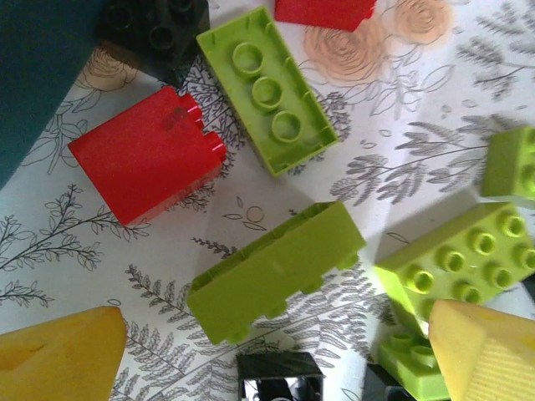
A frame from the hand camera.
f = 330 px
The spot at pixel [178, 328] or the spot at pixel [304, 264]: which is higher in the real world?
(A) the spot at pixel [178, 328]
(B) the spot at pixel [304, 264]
B
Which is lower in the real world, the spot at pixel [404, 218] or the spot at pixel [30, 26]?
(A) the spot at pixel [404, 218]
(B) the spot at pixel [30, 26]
A
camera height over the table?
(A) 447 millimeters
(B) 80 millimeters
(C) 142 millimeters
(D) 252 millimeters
C
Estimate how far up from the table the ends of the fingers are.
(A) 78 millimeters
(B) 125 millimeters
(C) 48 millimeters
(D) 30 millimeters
C
